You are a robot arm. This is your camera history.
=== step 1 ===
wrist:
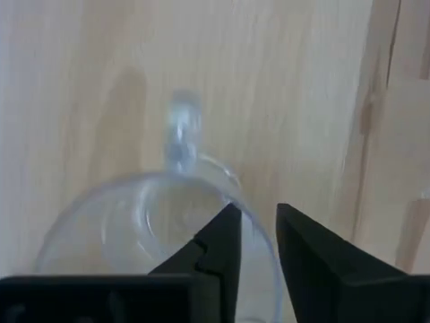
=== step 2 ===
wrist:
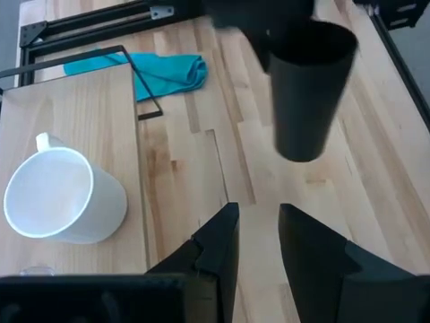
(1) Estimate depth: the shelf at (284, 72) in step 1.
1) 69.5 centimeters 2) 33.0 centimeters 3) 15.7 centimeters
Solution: 3)
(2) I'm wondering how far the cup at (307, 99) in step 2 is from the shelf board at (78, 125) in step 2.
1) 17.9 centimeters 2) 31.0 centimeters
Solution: 2)
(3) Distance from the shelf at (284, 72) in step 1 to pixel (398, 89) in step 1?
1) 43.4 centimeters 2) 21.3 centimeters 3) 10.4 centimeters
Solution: 2)
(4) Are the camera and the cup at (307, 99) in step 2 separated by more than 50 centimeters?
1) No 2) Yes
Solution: 1)
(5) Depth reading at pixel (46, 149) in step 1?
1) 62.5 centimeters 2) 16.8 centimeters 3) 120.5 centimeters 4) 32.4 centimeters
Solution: 2)
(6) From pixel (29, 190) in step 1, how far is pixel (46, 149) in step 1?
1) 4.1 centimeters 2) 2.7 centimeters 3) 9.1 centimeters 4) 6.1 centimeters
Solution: 2)
